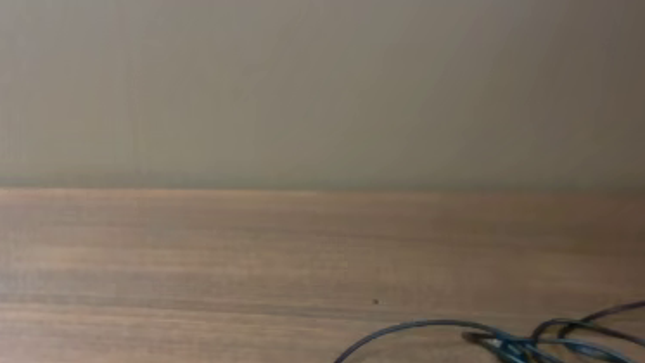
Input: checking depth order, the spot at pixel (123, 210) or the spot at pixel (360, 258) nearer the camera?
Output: The spot at pixel (360, 258).
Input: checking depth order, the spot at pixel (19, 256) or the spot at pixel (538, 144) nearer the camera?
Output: The spot at pixel (19, 256).
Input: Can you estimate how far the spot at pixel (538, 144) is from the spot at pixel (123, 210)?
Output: 45.0 cm.
